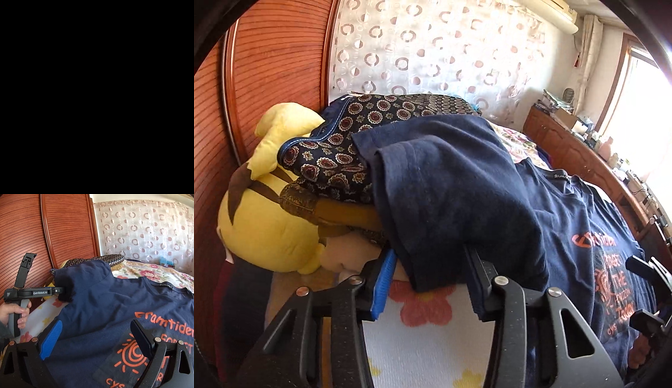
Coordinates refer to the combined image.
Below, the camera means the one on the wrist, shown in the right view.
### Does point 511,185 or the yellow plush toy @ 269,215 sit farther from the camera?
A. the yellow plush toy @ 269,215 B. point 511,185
A.

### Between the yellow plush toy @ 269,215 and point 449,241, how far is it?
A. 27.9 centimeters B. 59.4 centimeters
A.

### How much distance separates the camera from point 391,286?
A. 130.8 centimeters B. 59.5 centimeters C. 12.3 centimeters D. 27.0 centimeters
C.

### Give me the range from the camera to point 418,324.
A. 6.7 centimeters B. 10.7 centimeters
B.

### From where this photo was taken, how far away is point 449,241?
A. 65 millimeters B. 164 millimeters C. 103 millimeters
C.

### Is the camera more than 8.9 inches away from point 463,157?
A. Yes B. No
B.

